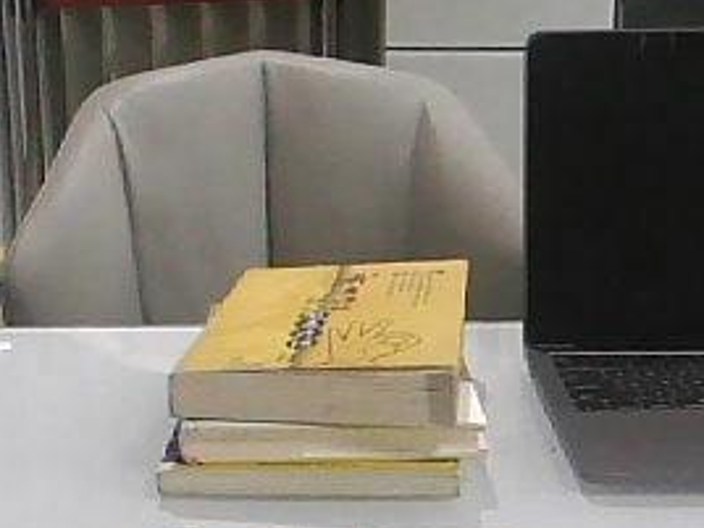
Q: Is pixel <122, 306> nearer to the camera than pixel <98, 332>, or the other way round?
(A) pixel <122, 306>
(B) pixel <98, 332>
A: B
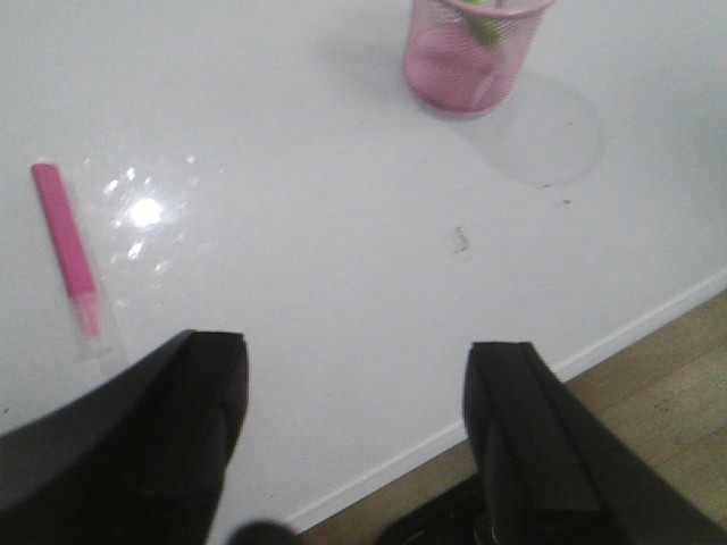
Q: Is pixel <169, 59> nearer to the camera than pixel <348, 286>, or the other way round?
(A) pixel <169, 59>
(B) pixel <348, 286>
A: B
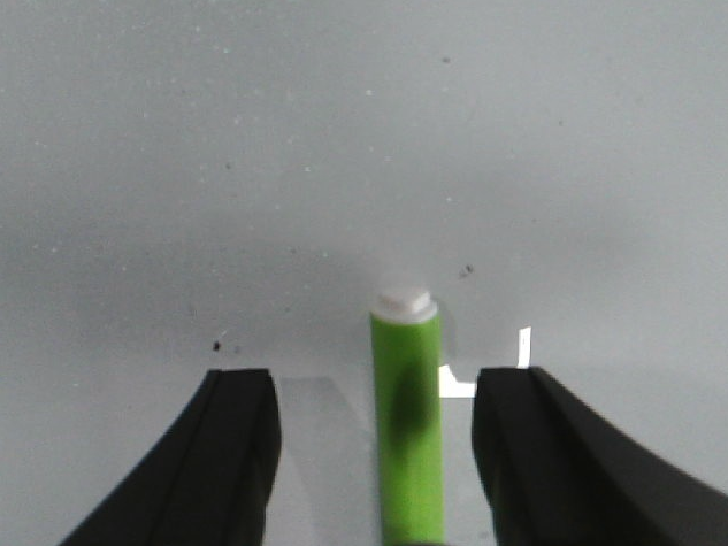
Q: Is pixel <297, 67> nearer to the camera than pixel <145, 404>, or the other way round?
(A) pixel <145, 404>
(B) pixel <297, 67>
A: B
